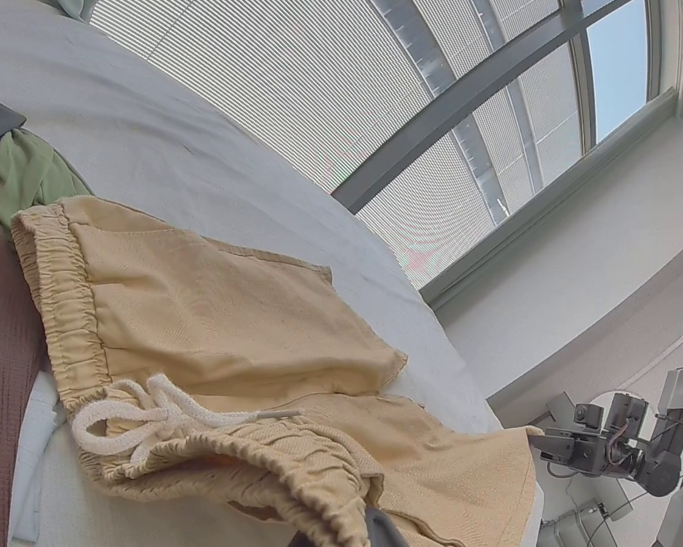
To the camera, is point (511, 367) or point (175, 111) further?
point (511, 367)

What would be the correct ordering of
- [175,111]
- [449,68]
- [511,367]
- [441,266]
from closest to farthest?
1. [175,111]
2. [449,68]
3. [511,367]
4. [441,266]

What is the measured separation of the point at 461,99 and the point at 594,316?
4.750ft

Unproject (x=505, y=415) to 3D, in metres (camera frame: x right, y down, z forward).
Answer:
(1.344, 1.094, 2.179)

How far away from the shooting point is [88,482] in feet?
0.349

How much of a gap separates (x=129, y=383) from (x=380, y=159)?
1.511 m

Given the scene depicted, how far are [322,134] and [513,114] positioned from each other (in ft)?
3.324

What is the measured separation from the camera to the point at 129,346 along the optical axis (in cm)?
14.8

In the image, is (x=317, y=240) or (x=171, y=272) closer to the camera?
(x=171, y=272)

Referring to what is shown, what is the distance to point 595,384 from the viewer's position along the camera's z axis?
75.63 inches

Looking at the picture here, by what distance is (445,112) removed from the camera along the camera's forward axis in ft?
4.470

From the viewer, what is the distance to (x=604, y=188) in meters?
1.762

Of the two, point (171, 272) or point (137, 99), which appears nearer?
point (171, 272)

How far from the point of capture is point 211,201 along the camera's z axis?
432mm

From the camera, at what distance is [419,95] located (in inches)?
54.23

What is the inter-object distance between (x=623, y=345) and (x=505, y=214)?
4.596 feet

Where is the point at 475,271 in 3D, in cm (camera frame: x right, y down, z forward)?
(91.2, -3.7, 208.5)

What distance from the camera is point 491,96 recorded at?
133.0 cm

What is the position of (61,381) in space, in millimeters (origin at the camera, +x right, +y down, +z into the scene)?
(-140, 45, 117)

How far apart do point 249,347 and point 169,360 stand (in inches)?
3.06

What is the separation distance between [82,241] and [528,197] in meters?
2.346

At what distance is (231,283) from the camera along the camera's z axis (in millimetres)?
289

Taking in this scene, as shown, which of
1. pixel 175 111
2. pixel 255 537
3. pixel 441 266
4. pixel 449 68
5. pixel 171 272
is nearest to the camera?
pixel 255 537
